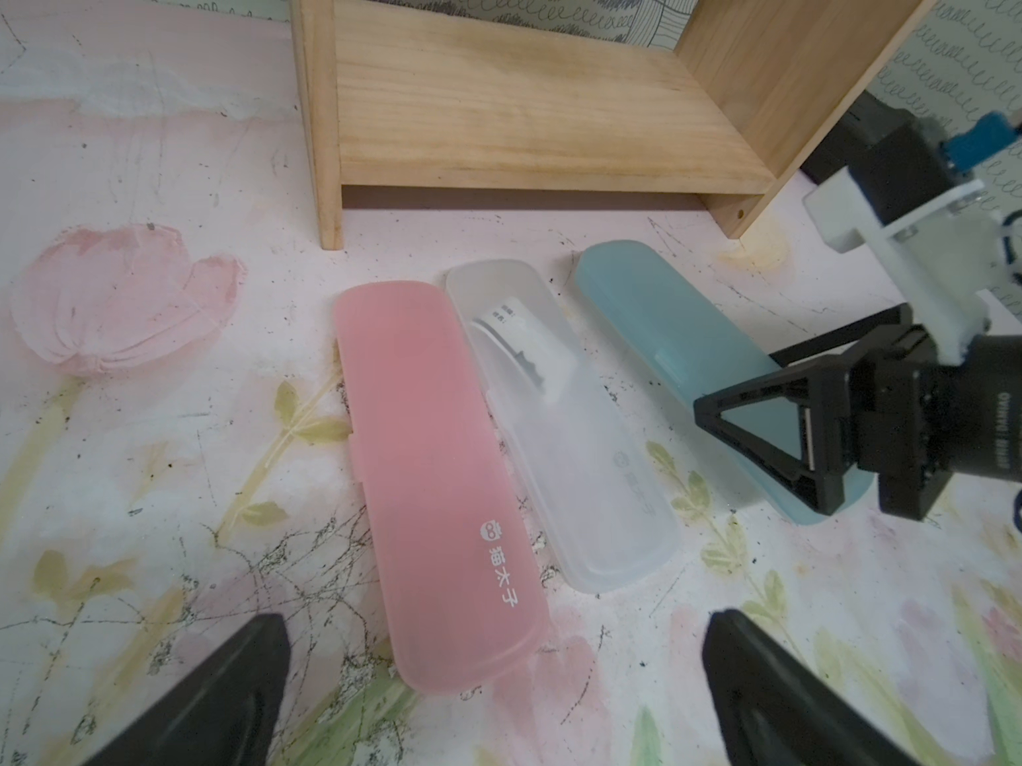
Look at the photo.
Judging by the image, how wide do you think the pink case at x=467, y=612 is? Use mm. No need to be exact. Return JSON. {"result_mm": 74}
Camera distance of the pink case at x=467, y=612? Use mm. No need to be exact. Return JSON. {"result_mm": 201}
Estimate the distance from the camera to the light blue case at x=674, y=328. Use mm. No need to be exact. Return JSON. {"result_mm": 292}
